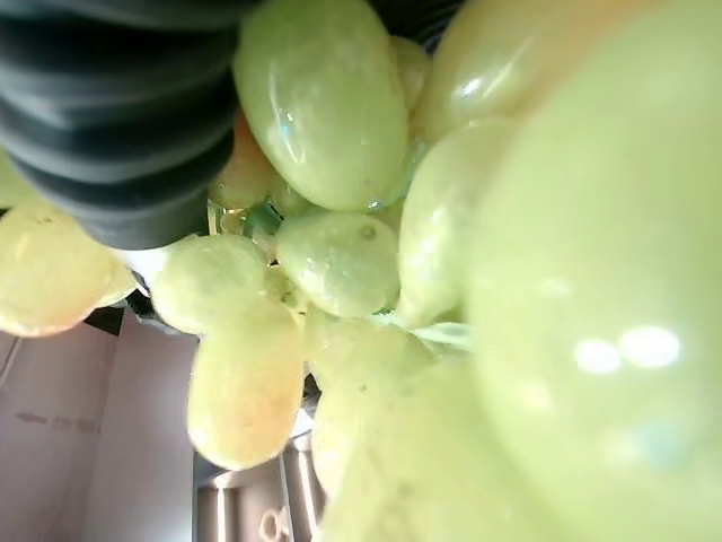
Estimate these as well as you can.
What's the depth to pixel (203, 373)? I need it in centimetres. Pixel (203, 373) sits about 7.9 centimetres away.
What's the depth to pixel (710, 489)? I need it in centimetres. Pixel (710, 489) sits about 3.6 centimetres away.
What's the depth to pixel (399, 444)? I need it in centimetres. Pixel (399, 444) sits about 4.3 centimetres away.
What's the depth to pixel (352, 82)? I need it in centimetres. Pixel (352, 82) sits about 5.6 centimetres away.
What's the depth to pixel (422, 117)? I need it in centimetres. Pixel (422, 117) sits about 6.3 centimetres away.
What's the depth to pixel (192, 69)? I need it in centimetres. Pixel (192, 69) sits about 4.6 centimetres away.
